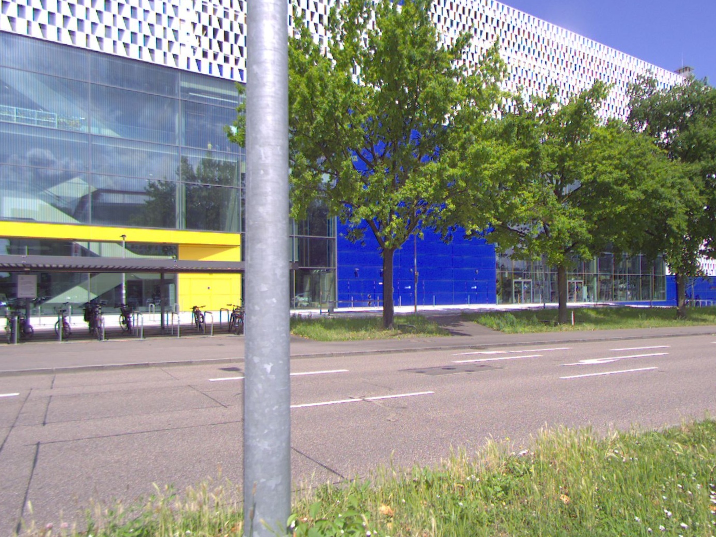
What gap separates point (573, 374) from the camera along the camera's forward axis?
9613 mm

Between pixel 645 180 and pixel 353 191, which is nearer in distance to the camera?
pixel 353 191

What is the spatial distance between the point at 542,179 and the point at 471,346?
11383 mm

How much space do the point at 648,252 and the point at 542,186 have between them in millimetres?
12653

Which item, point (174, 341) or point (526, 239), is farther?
point (526, 239)

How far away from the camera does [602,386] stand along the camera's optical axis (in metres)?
8.13

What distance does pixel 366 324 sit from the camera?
909 inches

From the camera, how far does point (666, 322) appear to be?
2877 centimetres

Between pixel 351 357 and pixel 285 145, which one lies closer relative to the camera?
pixel 285 145

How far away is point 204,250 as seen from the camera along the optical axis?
113 ft

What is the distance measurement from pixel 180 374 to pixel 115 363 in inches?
112

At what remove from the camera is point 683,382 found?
327 inches

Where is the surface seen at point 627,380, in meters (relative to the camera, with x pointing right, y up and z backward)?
(4.70, -1.88, -8.78)

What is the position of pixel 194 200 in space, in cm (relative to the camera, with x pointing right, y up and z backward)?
(-1451, 578, -4608)

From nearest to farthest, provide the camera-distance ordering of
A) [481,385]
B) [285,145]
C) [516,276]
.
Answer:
1. [285,145]
2. [481,385]
3. [516,276]

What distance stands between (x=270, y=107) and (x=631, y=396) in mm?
7186

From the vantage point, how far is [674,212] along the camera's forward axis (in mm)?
29049

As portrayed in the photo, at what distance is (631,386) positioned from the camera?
8.11 meters

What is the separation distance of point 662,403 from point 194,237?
30.9 meters

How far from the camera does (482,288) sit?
46.8m

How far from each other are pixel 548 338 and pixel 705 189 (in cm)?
1794

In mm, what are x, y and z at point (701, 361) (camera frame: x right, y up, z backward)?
(7751, -2027, -11316)

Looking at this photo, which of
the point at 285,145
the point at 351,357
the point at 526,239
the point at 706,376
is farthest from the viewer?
the point at 526,239
